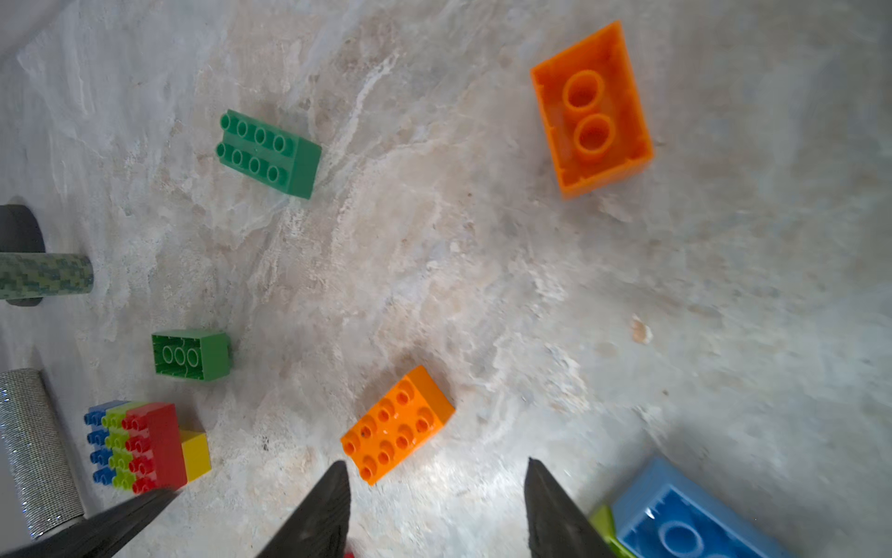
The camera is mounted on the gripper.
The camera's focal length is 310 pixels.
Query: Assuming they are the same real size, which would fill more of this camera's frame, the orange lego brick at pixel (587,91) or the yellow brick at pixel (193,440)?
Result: the orange lego brick
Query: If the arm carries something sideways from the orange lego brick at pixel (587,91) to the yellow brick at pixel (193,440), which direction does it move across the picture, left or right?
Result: left
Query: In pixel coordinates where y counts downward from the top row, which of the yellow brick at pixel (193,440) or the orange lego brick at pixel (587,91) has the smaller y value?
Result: the orange lego brick
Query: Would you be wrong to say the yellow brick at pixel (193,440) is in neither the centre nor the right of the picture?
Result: no
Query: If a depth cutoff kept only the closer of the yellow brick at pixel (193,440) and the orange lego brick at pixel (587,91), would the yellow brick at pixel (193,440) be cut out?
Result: yes
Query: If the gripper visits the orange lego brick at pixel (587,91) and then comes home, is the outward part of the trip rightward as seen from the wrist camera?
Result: yes
